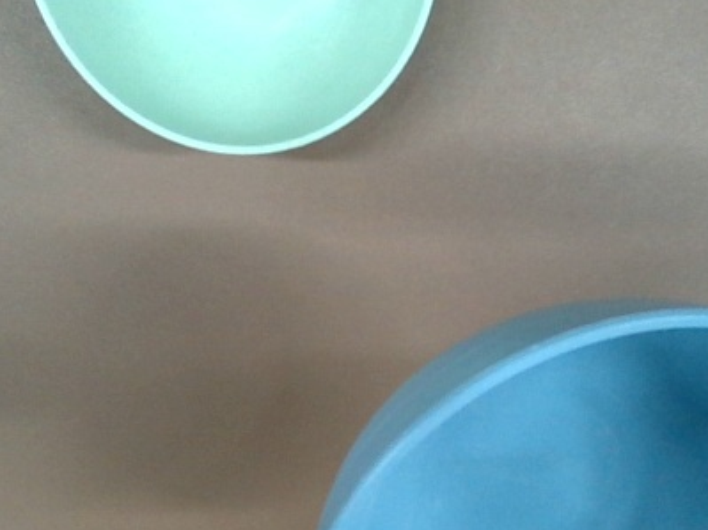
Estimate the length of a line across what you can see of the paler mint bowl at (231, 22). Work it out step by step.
Actual size ≈ 12.1 cm
Opposite edges: (52, 34), (421, 34)
Size in the image = 421 - 52 = 369 px
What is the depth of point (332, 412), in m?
0.338
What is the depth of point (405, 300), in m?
0.324
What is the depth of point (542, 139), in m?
0.308
